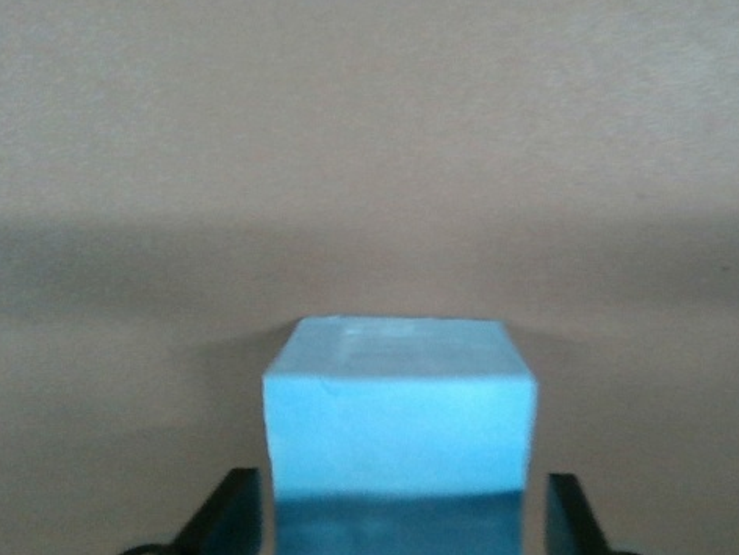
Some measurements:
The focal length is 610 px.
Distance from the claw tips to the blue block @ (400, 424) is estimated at 1.5 inches.
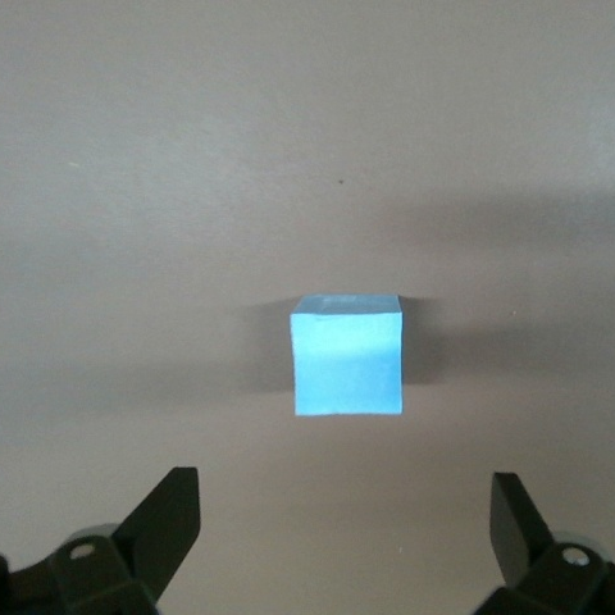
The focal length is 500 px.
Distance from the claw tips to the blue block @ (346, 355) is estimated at 4.3 inches.
